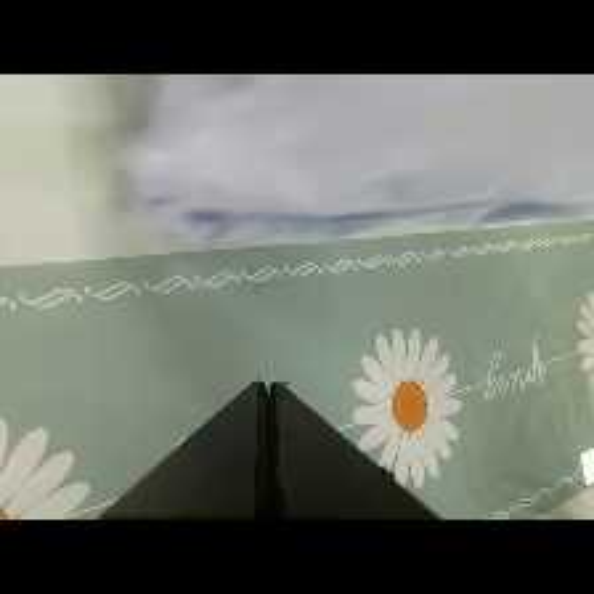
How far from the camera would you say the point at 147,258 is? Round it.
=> 36 centimetres.
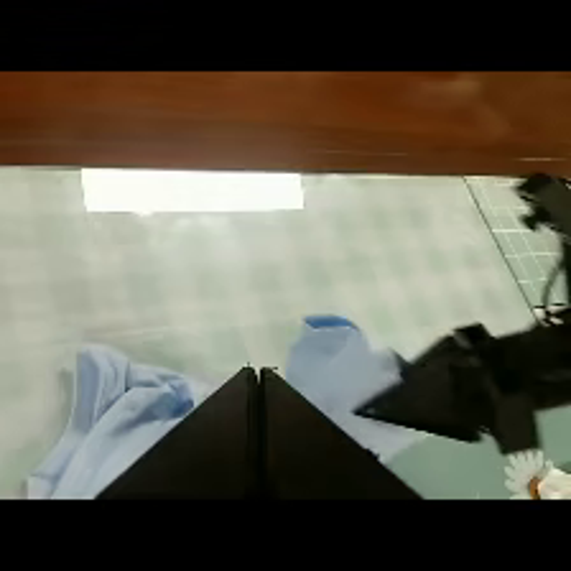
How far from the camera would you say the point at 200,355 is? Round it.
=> 63 centimetres.
